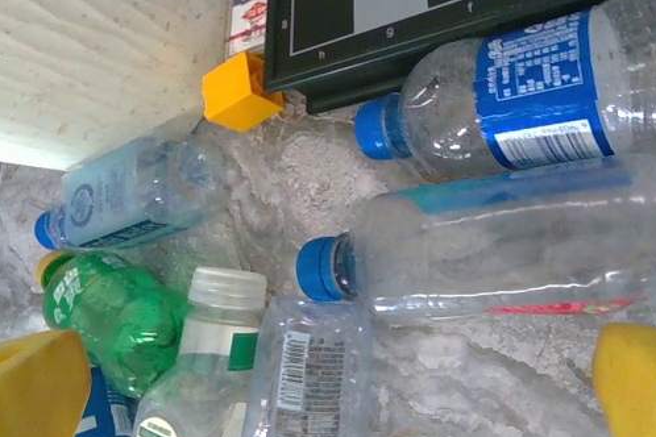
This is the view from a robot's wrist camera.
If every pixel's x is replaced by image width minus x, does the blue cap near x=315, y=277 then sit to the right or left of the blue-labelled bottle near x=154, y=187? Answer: Left.
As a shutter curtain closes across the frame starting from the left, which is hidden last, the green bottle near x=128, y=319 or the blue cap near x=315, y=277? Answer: The blue cap.
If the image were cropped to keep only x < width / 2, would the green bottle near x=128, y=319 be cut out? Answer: No.
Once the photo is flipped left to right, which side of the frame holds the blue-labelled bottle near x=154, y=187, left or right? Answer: Right.
